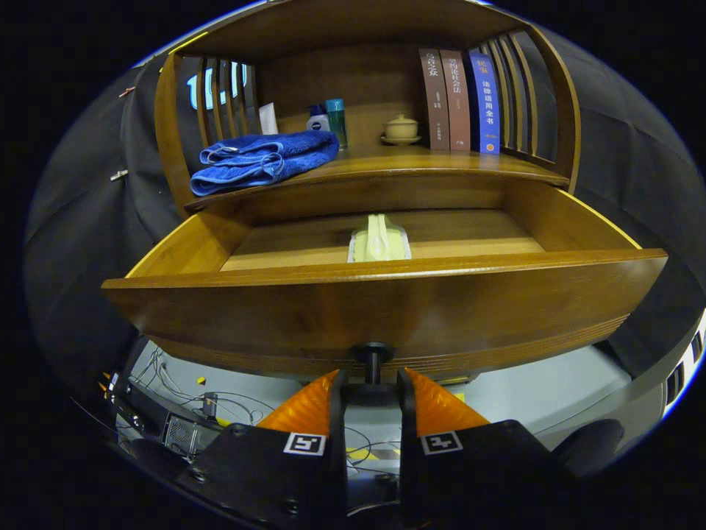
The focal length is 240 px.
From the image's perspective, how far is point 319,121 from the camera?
43.5 centimetres

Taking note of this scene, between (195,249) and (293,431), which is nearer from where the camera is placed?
(293,431)

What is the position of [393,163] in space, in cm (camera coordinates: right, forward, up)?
(4.8, 27.2, 14.5)

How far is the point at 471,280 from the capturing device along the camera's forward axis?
9.8 cm

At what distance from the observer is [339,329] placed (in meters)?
0.124

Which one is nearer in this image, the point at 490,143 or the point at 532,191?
the point at 532,191

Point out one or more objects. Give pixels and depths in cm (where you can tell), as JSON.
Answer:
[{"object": "dark knob", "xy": [373, 359], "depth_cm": 12.3}, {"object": "pale floor", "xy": [546, 390], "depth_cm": 39.5}, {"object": "wooden drawer", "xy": [384, 309], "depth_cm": 11.3}, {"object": "folded blue towel", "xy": [260, 159], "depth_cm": 25.6}, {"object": "handle", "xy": [379, 240]}, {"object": "countertop", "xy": [413, 163], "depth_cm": 26.3}]

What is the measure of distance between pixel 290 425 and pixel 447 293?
9.6 centimetres

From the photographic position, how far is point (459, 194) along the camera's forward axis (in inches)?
14.03

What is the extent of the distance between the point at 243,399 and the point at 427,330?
30.56 inches

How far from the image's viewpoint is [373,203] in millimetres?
386

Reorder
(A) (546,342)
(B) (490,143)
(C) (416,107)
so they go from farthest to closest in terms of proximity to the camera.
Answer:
1. (C) (416,107)
2. (B) (490,143)
3. (A) (546,342)

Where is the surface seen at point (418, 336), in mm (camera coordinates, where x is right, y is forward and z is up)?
(35, 123, -45)

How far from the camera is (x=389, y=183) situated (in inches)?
14.01

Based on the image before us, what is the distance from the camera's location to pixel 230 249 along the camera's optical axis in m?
0.363

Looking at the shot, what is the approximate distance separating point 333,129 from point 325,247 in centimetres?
31.6

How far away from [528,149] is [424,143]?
22.4cm

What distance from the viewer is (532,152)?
26.4cm
